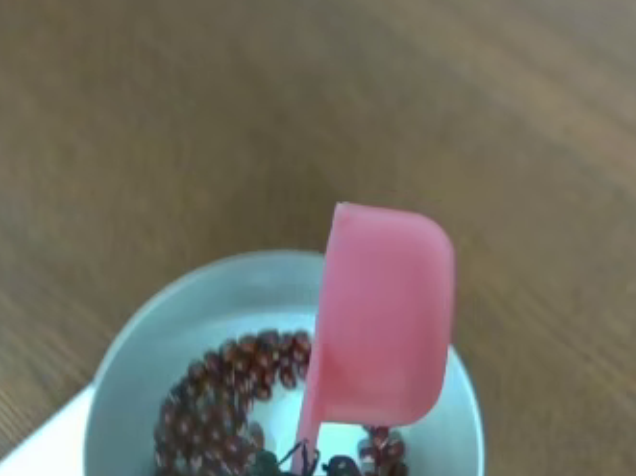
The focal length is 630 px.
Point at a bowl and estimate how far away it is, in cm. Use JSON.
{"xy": [252, 294], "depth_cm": 22.4}
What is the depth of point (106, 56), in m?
0.346
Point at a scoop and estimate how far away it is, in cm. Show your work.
Location: (377, 367)
Edge pixels: (367, 422), (401, 212)
Size in pixels = sqrt((401 - 367)^2 + (422 - 212)^2) = 213 px
True size: about 3.9 cm
Distance from the camera = focal length * true size / size in pixels = 630 * 3.9 / 213 = 11.5 cm
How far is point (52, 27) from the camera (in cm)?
35.1
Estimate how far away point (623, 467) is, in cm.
27.3
